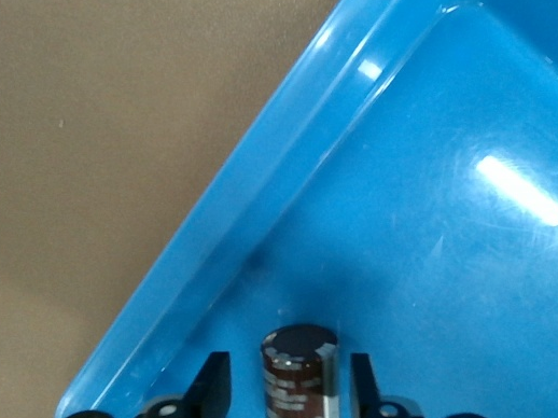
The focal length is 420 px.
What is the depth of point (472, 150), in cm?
14.7
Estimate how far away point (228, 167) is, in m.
0.13
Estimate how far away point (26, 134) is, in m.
0.17
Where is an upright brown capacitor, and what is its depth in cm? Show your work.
Location: (300, 394)
Opposite edges: (265, 397), (339, 395)
Size in pixels = √((339 - 265)² + (397 - 395)²) = 74 px
Real size ≈ 2.7 cm
Distance = focal length · real size / size in pixels = 420 · 2.7 / 74 = 15.3 cm
